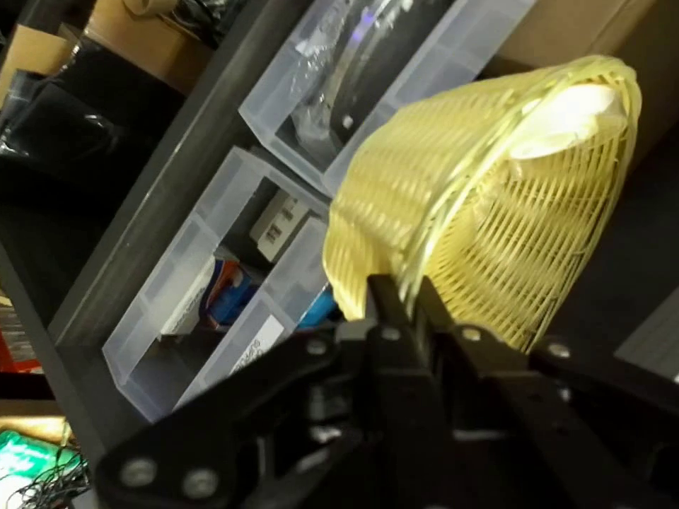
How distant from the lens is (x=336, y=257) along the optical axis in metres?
0.20

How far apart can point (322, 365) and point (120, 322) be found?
1.552 feet

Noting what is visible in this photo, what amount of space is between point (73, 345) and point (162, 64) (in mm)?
374

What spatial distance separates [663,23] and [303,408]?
39.1 cm

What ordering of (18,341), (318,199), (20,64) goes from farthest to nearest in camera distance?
(18,341)
(20,64)
(318,199)

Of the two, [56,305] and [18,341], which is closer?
[56,305]

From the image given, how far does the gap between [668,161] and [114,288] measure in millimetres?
555

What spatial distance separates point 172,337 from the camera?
1.881 ft

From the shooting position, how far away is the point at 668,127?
45.0 centimetres

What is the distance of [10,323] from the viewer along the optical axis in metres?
1.77

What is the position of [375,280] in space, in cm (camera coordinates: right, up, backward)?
(1.1, -0.8, -16.4)

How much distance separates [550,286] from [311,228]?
22.3 cm

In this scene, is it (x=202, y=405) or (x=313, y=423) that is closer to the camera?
(x=202, y=405)

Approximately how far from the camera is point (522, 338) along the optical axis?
0.24 metres

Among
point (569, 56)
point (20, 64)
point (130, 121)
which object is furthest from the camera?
point (130, 121)

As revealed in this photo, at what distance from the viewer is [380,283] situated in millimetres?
162

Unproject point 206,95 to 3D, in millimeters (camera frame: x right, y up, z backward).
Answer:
(-119, 142, -455)

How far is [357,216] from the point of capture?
18.7cm

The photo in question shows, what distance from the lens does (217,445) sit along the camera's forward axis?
0.09 m

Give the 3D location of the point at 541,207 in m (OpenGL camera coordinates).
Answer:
(0.092, 0.021, -0.243)

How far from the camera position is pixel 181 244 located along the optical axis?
0.50 metres

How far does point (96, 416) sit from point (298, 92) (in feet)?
1.13
